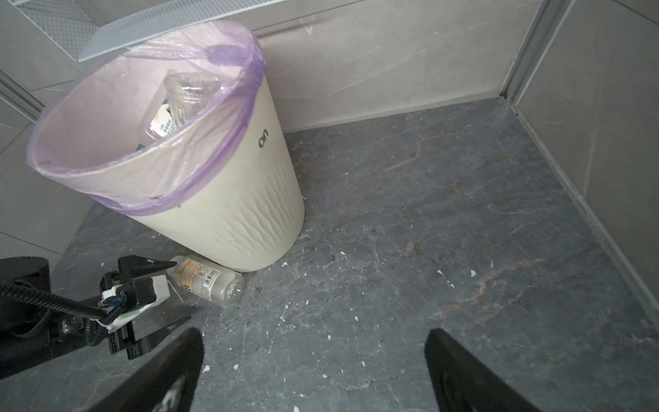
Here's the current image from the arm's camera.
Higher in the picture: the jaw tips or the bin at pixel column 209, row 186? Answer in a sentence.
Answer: In the picture, the bin at pixel column 209, row 186 appears higher than the jaw tips.
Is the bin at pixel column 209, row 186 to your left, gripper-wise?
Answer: Yes.
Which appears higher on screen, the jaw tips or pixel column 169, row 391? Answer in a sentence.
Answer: In the photo, the jaw tips appear higher than pixel column 169, row 391.
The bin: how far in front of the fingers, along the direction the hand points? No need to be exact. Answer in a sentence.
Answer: Along where the gripper points, the separation between its tips and the bin is 165mm.
